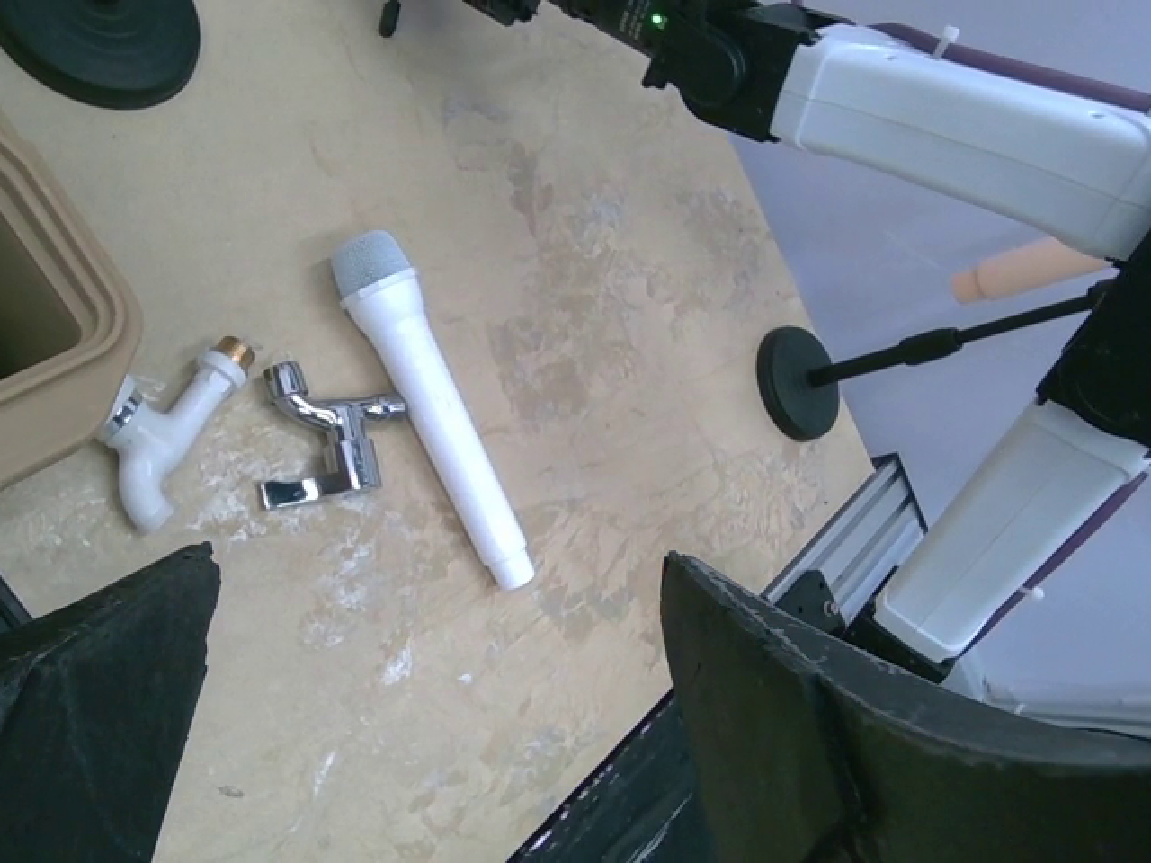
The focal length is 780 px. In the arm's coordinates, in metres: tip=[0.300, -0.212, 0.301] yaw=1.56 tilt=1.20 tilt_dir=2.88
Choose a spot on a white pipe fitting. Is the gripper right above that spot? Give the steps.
White pipe fitting: pixel (142, 432)
Spot straight below the gripper: (146, 625)
Offset right in the image: about -0.017 m
Offset up in the image: about 0.090 m
Image right, in the arm's axes = (cos(yaw), sin(yaw)) = (cos(1.56), sin(1.56)) = (0.011, 1.000)
Image up, in the arm's axes = (-sin(yaw), cos(yaw)) = (-1.000, 0.011)
Move = offset right * image right + offset up * image up = -0.017 * (0.011, 1.000) + 0.090 * (-1.000, 0.011) = (-0.090, -0.016) m
Target = tip + move = (0.300, -0.212) + (-0.090, -0.016) = (0.210, -0.228) m
Distance to move = sqrt((-0.090)^2 + (-0.016)^2) = 0.091 m
Lined up (within 0.02 m)? 0.091 >= 0.02, so no
